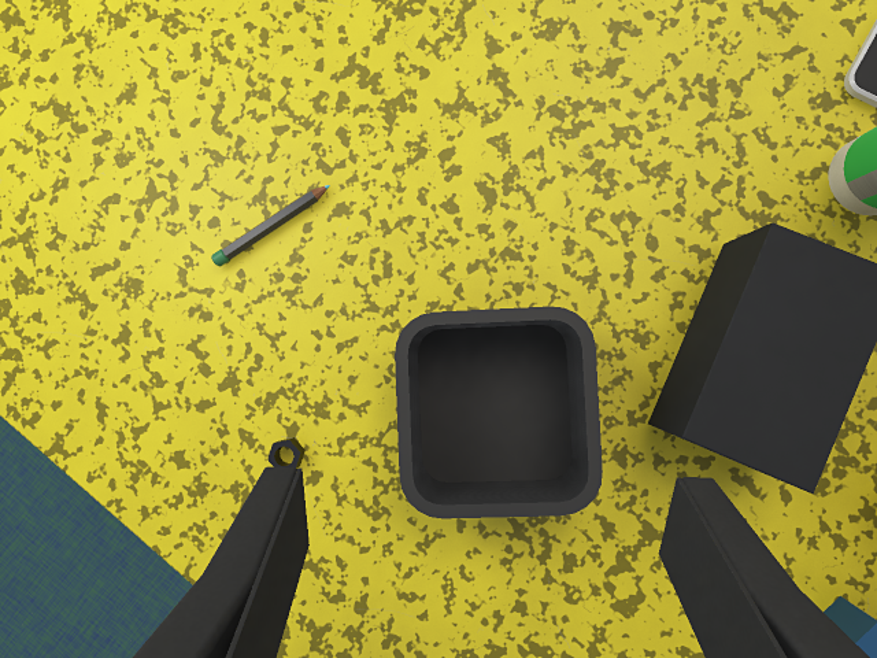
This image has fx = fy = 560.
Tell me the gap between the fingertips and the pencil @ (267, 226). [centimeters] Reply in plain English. From the end effector fingertips to the pencil @ (267, 226) it is 30.3 centimeters.
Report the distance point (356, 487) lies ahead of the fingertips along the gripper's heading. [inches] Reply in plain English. Depth-wise, along the approach, point (356, 487) lies in front of the fingers by 8.1 inches.
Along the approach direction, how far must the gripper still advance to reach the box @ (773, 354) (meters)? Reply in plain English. Ignoring sideways offset, the box @ (773, 354) is ahead of the fingertips along the approach axis by 0.179 meters.
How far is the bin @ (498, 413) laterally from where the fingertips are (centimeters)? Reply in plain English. The side offset from the fingertips to the bin @ (498, 413) works out to 2.6 centimeters to the right.
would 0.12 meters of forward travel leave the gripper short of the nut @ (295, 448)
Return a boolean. true
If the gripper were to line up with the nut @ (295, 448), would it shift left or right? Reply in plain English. Relative to the gripper, the nut @ (295, 448) is on the left.
